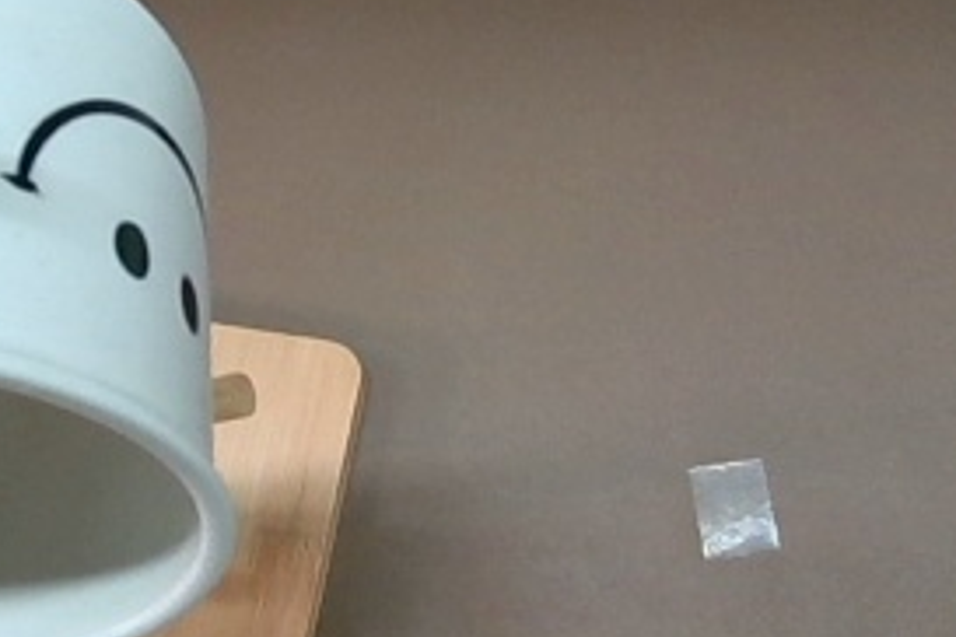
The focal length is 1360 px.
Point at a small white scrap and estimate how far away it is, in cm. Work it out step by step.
Position in the image: (733, 491)
Edges: (727, 465), (742, 555)
Size in pixels = √((742 − 727)² + (555 − 465)²) = 91 px
Actual size ≈ 2.9 cm
Distance from the camera = focal length × actual size / size in pixels = 1360 × 2.9 / 91 = 43.3 cm
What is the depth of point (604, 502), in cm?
43.7
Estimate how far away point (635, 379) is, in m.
0.45
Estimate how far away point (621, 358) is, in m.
0.45
